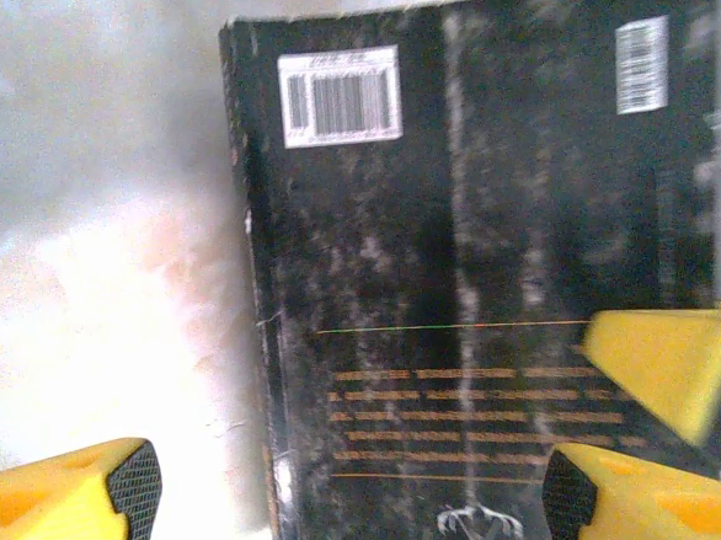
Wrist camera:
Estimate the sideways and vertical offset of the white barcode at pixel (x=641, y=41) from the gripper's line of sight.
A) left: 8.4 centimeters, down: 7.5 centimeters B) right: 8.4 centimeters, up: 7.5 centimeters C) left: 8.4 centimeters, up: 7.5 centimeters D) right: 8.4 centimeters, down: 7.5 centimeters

B

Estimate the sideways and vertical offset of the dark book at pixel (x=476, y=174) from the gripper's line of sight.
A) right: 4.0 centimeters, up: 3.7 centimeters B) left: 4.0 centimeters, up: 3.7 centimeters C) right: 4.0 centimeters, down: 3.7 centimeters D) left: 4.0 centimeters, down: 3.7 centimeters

A

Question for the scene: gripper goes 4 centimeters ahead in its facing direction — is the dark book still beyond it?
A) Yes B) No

A

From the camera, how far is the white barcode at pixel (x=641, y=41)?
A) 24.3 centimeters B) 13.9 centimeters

B

